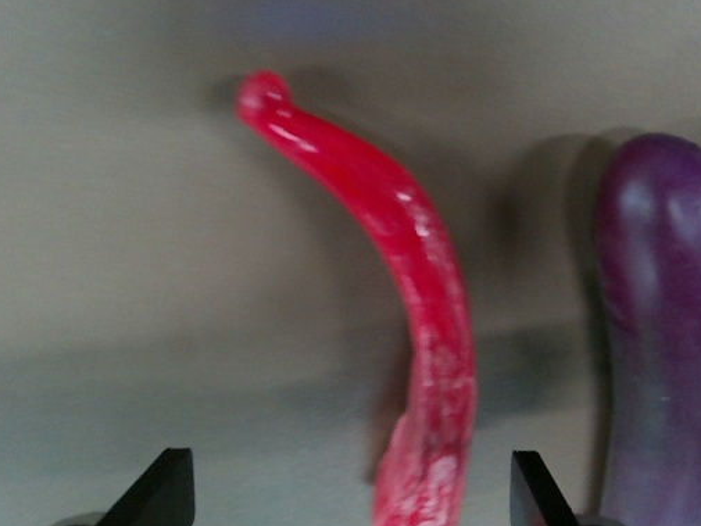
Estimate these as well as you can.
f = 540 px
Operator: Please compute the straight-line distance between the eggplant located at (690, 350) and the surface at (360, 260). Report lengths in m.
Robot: 0.10 m or so.
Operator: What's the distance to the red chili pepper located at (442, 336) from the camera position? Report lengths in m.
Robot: I'd say 0.15 m.
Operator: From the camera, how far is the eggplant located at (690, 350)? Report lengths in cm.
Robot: Roughly 15 cm.
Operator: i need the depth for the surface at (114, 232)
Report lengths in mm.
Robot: The depth is 144 mm.
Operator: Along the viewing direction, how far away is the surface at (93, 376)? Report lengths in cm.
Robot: 17 cm, roughly.
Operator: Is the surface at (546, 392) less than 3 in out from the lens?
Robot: No.
